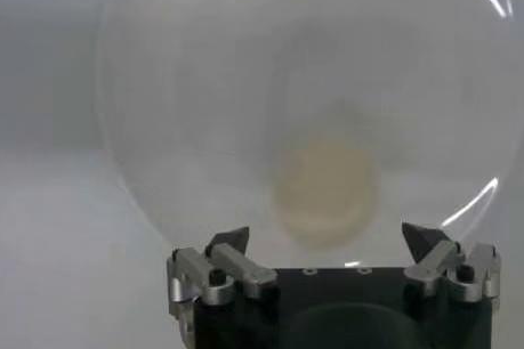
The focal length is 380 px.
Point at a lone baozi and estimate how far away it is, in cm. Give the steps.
Location: (325, 187)
Edges: (325, 136), (325, 246)
Apparent size = 246 - 136 = 110 px
Real size: about 8.6 cm
Distance = focal length * real size / apparent size = 380 * 8.6 / 110 = 29.7 cm
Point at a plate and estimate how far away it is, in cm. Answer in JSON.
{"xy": [172, 103], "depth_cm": 26.1}
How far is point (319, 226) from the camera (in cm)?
29.2
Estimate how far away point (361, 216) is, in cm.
29.8
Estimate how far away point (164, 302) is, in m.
0.277
